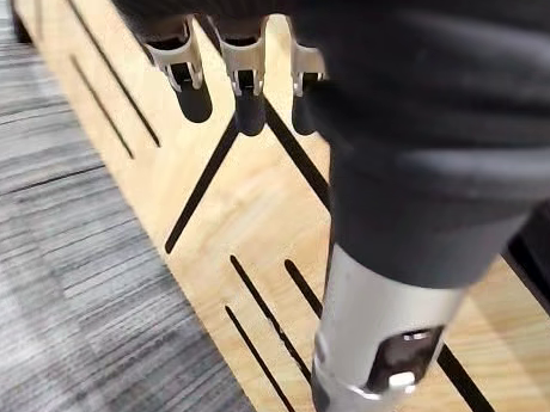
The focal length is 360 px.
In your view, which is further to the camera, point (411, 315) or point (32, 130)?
point (32, 130)

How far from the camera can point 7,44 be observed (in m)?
0.802

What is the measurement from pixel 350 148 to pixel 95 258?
2.390 feet

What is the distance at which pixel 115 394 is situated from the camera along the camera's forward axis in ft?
1.978

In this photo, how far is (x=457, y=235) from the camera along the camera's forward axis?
0.176ft

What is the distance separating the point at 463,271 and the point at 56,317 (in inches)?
28.05

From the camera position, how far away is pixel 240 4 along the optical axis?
0.220 ft

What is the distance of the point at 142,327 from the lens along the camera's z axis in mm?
664

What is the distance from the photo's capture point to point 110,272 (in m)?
0.685

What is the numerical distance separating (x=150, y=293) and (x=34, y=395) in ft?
0.743

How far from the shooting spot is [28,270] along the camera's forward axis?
63.6 cm

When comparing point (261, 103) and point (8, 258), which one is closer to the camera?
point (261, 103)

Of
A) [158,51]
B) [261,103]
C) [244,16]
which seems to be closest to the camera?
[244,16]

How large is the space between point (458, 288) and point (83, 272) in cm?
72.3

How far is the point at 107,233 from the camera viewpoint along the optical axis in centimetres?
71.5

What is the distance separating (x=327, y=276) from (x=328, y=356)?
0.068 feet

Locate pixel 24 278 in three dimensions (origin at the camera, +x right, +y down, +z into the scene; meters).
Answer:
(-0.427, 0.125, 0.630)

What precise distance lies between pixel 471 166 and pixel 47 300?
28.79 inches

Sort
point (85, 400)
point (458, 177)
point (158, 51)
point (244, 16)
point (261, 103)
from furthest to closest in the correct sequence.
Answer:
point (85, 400) > point (261, 103) > point (158, 51) > point (244, 16) > point (458, 177)

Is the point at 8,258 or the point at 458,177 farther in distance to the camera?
the point at 8,258

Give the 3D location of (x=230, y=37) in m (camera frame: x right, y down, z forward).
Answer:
(-0.016, -0.060, 0.131)

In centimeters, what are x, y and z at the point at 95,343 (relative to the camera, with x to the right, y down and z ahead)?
(-30.8, 23.6, 62.4)

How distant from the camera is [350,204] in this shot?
6.0cm
